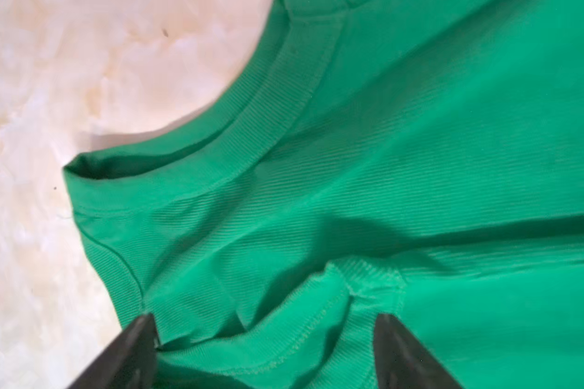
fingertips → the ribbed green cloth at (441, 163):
10 centimetres
